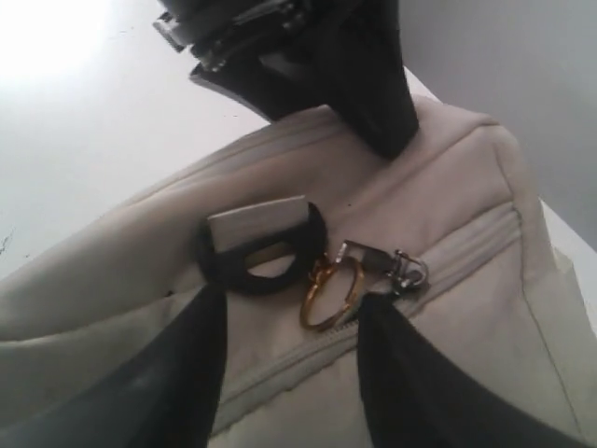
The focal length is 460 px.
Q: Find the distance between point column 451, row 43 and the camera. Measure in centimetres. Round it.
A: roughly 86 centimetres
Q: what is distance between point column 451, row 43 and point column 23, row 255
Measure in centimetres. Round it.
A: roughly 81 centimetres
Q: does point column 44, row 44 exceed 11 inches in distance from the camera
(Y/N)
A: Y
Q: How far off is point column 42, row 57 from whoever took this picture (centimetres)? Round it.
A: roughly 37 centimetres
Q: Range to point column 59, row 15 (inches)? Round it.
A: roughly 16 inches
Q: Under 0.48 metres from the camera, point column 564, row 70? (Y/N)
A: N
